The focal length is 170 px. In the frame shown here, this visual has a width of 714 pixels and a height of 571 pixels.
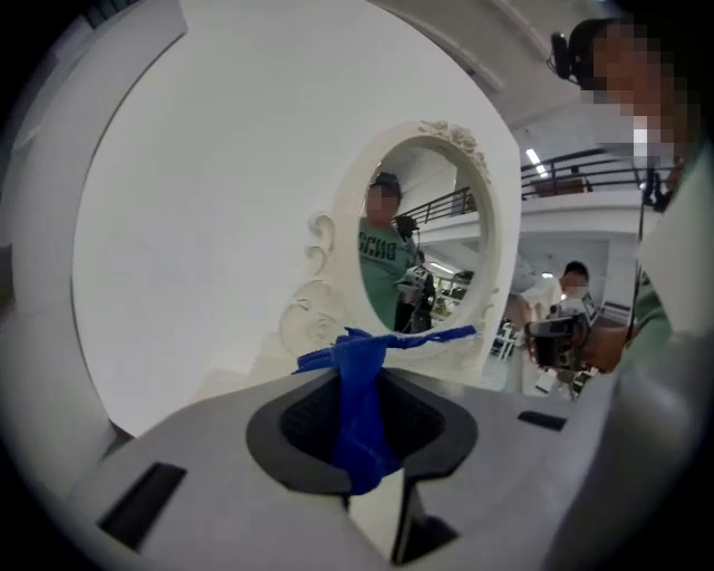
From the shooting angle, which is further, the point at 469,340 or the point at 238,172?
the point at 469,340

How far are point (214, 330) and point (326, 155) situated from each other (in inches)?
17.83

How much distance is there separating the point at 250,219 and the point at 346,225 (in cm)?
19.6

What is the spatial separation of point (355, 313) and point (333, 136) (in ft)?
1.323

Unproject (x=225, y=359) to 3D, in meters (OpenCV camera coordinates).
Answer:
(-0.299, 0.168, 0.309)

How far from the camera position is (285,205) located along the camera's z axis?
30.3cm

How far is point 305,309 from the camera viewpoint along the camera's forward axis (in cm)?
33.2

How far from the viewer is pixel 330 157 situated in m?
0.304

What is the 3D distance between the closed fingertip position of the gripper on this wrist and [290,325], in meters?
0.262

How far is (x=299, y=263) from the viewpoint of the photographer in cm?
32.3

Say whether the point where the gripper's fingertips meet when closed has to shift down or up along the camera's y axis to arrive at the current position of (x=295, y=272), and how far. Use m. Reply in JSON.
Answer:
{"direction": "up", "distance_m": 0.081}

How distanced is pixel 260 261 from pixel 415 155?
1.616 feet

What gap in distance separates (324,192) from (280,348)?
338 millimetres

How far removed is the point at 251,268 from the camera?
1.007ft

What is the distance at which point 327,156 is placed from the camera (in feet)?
0.993

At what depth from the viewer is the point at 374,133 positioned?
1.010 ft

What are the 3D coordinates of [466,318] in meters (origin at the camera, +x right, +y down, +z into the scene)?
(0.340, 0.100, 0.462)

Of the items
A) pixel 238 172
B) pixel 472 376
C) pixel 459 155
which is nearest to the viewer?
pixel 238 172

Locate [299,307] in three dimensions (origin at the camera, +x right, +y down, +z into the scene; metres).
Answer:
(-0.116, 0.043, 0.329)

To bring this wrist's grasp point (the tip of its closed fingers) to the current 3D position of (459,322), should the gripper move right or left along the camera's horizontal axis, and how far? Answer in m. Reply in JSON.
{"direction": "right", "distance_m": 0.307}

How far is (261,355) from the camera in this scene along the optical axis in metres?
0.323

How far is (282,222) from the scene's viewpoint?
30.7 cm

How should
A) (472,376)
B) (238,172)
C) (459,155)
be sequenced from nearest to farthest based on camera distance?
(238,172)
(459,155)
(472,376)

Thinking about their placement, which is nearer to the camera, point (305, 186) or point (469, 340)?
point (305, 186)

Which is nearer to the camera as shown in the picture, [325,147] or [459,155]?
[325,147]

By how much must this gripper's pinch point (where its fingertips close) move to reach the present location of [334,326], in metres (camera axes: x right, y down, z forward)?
(-0.057, 0.033, 0.245)

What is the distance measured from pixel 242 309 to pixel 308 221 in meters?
0.228
